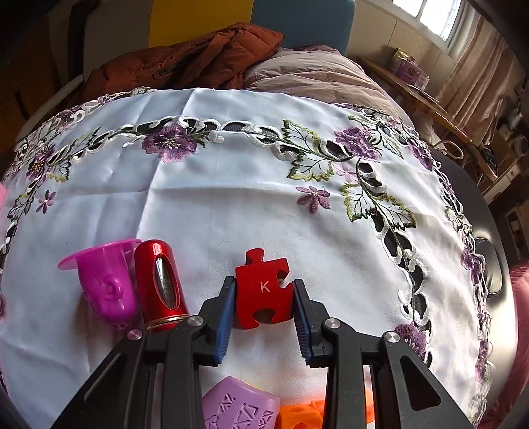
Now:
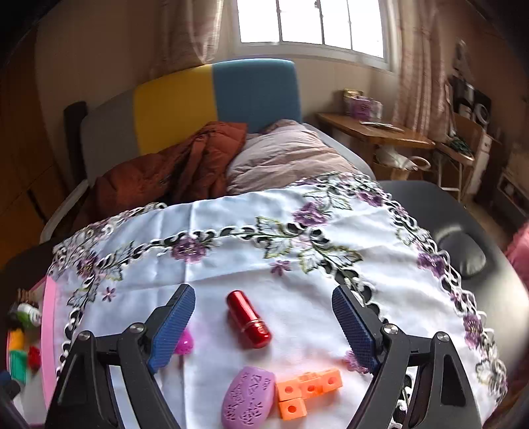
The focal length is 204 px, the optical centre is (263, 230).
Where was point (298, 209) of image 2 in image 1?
[341, 129]
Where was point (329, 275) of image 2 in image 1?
[379, 235]
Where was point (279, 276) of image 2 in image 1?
[310, 213]
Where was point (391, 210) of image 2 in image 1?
[440, 181]
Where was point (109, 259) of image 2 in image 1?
[64, 152]
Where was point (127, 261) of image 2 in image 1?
[82, 154]
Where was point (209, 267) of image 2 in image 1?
[195, 172]
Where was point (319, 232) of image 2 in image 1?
[368, 167]
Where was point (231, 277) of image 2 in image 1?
[229, 195]
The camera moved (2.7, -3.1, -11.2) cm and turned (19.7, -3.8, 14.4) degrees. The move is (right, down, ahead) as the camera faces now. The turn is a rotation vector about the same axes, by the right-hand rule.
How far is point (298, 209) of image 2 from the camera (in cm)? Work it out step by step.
In image 1: (341, 129)
Lens distortion: too large to triangulate
Depth by eye ≈ 36.3 cm
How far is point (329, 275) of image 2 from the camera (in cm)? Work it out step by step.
In image 1: (379, 235)
Lens distortion: too large to triangulate
Depth by eye ≈ 25.5 cm
